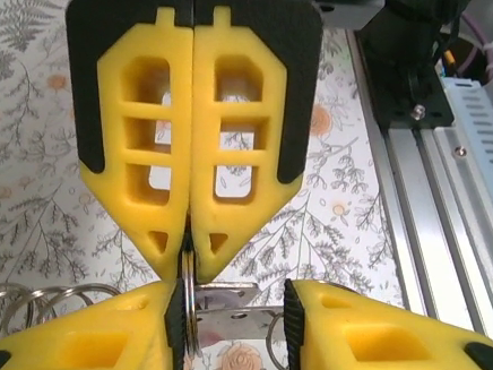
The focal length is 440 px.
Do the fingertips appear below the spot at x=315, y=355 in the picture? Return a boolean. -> False.
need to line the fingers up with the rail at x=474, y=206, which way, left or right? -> Right, as far as I can tell.
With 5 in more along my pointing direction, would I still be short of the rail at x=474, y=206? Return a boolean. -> true
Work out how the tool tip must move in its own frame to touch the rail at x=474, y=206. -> Move 7.7 in to the right, 5.2 in down and 8.9 in forward.
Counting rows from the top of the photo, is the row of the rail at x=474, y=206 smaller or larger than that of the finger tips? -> The row number is smaller for the rail at x=474, y=206.
